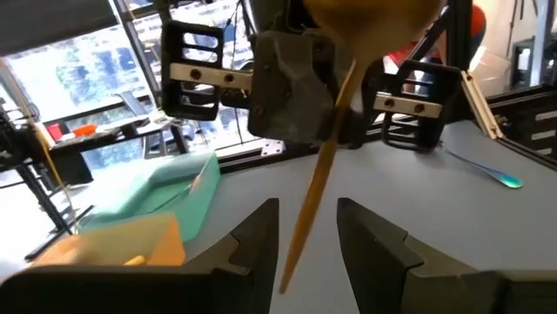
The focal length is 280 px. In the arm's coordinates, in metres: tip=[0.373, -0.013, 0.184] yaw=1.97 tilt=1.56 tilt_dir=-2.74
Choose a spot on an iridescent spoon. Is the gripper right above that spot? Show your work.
Iridescent spoon: pixel (509, 181)
Where the gripper would land: below the picture
Error right in the picture ≈ 0.280 m
Error up in the picture ≈ 0.262 m
Picture right, in the arm's axes = (cos(yaw), sin(yaw)) = (cos(1.97), sin(1.97)) = (-0.389, 0.921)
Picture up, in the arm's axes = (-sin(yaw), cos(yaw)) = (-0.921, -0.389)
Move = error right * picture right + error up * picture up = 0.280 * (-0.389, 0.921) + 0.262 * (-0.921, -0.389) = (-0.350, 0.156) m
New position = tip + move = (0.373, -0.013) + (-0.350, 0.156) = (0.023, 0.143) m
Length of the move = sqrt((-0.350)^2 + 0.156^2) = 0.383 m
Lined up (within 0.02 m)? 0.383 >= 0.02, so no
